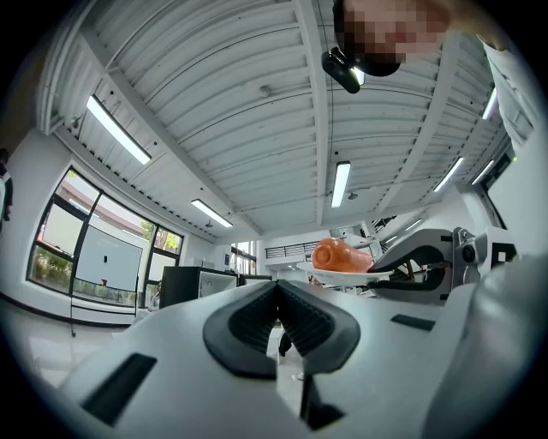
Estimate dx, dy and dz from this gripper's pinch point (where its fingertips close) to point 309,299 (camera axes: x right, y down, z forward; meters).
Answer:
(0.016, 0.001, -0.032)

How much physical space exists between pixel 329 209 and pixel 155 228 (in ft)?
15.741

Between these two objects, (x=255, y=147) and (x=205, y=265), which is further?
(x=205, y=265)

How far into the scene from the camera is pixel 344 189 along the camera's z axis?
2008mm

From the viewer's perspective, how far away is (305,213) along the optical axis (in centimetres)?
348.9

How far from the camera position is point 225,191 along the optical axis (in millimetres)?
2486

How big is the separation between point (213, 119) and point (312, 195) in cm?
229.5

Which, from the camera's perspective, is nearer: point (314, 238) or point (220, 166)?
point (220, 166)

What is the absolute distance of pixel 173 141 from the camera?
1.360 meters

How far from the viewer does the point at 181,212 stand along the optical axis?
9.975 feet

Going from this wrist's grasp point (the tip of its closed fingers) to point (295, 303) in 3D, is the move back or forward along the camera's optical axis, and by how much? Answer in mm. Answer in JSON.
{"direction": "back", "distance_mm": 27}

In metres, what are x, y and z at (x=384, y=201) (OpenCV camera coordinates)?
(2.985, -0.479, 2.916)

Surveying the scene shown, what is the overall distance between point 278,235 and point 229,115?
3430mm

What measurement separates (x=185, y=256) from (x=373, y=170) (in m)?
5.198

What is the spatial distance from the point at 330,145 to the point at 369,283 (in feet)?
6.845

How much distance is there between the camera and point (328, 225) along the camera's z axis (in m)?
3.738

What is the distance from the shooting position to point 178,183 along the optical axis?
84.29 inches

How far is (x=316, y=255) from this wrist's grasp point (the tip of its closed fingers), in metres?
0.042

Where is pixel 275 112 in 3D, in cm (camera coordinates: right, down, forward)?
(0.3, -126.7, 128.0)

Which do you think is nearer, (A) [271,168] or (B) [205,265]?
(A) [271,168]

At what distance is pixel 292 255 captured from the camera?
474.3cm

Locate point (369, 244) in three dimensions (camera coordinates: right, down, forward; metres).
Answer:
(2.542, 0.686, 3.003)

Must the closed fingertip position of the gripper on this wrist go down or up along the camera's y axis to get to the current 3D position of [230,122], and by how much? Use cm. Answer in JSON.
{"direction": "up", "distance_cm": 125.6}

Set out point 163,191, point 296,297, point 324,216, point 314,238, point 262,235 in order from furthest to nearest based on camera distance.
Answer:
1. point 314,238
2. point 262,235
3. point 324,216
4. point 163,191
5. point 296,297

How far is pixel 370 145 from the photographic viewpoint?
5.350 feet

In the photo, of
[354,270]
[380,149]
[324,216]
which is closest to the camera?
[354,270]

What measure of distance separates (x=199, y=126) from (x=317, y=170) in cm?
191.1
